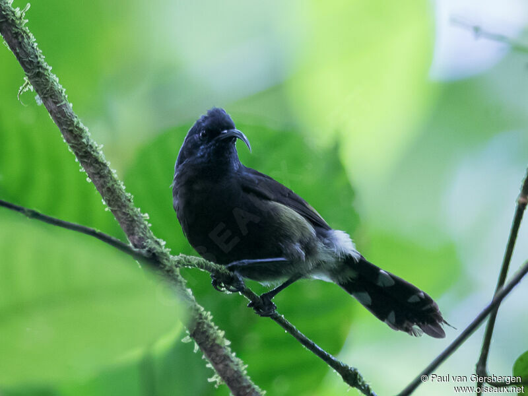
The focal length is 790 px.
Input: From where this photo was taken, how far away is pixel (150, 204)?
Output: roughly 28.0cm
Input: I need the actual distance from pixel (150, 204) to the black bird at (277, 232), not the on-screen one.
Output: roughly 12.6cm
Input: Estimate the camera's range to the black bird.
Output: roughly 39.6cm
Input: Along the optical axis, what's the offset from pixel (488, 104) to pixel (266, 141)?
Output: roughly -21.8cm
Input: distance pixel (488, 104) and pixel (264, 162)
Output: roughly 25.9cm
